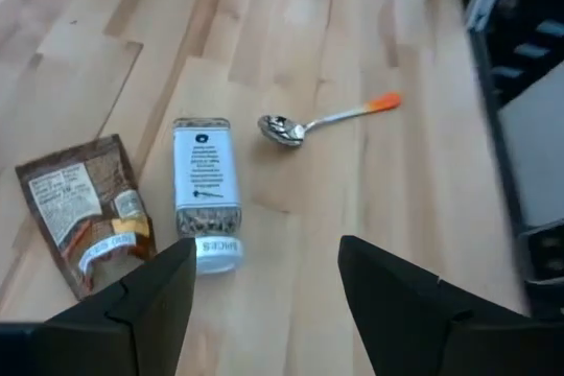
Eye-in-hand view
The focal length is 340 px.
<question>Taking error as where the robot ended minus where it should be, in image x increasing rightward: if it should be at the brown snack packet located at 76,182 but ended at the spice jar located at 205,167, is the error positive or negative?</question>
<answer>positive</answer>
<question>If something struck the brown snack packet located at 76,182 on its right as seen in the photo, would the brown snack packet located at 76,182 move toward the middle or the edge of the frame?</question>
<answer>the edge</answer>
